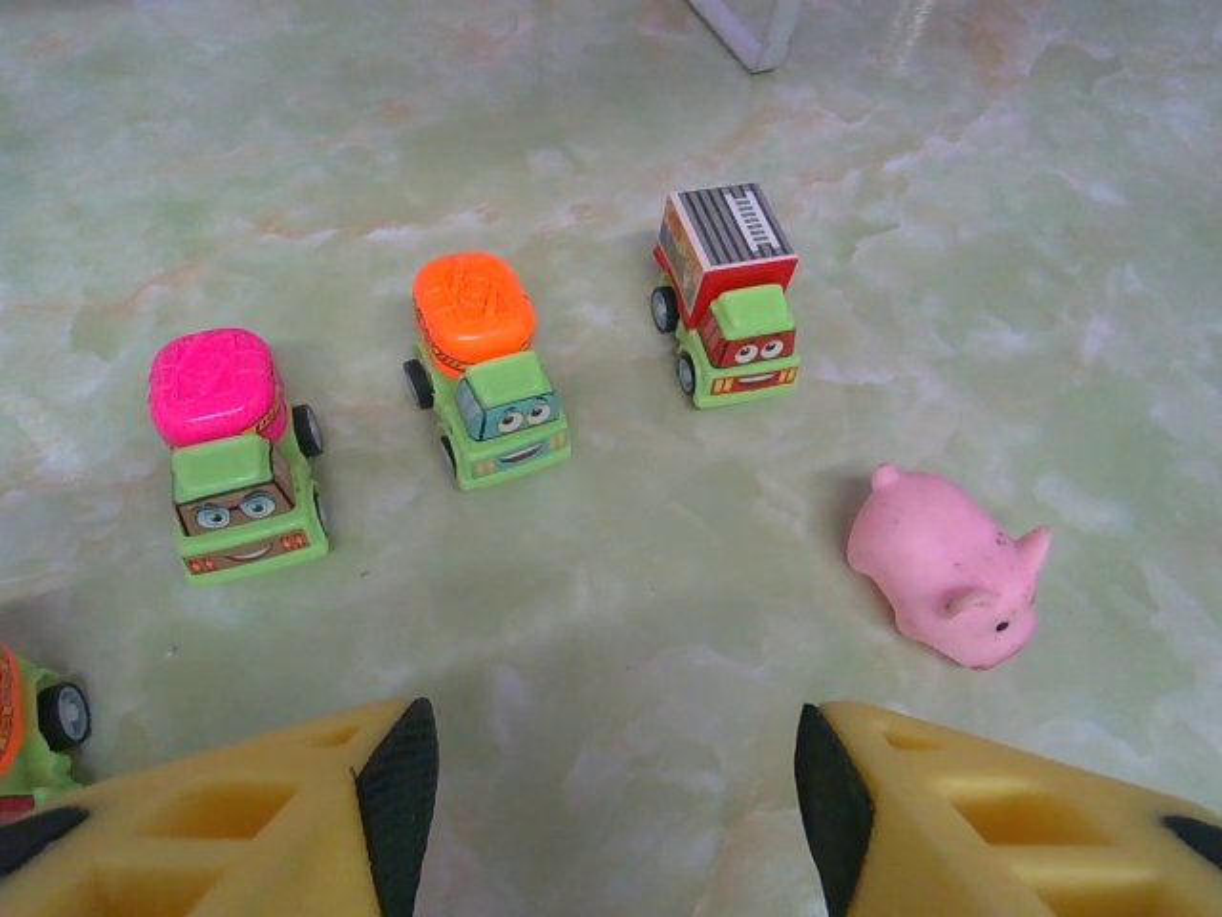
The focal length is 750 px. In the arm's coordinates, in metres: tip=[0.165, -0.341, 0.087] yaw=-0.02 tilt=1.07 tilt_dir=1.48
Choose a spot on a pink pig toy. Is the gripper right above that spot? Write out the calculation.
Pink pig toy: at (957, 581)
Spot straight below the gripper: (576, 782)
Offset right in the image ≈ 0.079 m
Offset up in the image ≈ 0.039 m
Image right, in the arm's axes = (cos(yaw), sin(yaw)) = (cos(-0.02), sin(-0.02)) = (1.000, -0.020)
Image up, in the arm's axes = (-sin(yaw), cos(yaw)) = (0.020, 1.000)
Move = offset right * image right + offset up * image up = 0.079 * (1.000, -0.020) + 0.039 * (0.020, 1.000) = (0.080, 0.037) m
Target = tip + move = (0.165, -0.341) + (0.080, 0.037) = (0.245, -0.304) m
Distance to move = sqrt(0.080^2 + 0.037^2) = 0.088 m
Lined up (within 0.02 m)? 0.088 >= 0.02, so no
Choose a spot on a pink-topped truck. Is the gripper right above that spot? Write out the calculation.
Pink-topped truck: at (249, 505)
Spot straight below the gripper: (576, 782)
Offset right in the image ≈ -0.071 m
Offset up in the image ≈ 0.048 m
Image right, in the arm's axes = (cos(yaw), sin(yaw)) = (cos(-0.02), sin(-0.02)) = (1.000, -0.020)
Image up, in the arm's axes = (-sin(yaw), cos(yaw)) = (0.020, 1.000)
Move = offset right * image right + offset up * image up = -0.071 * (1.000, -0.020) + 0.048 * (0.020, 1.000) = (-0.070, 0.049) m
Target = tip + move = (0.165, -0.341) + (-0.070, 0.049) = (0.095, -0.292) m
Distance to move = sqrt((-0.070)^2 + 0.049^2) = 0.085 m
Lined up (within 0.02 m)? 0.085 >= 0.02, so no
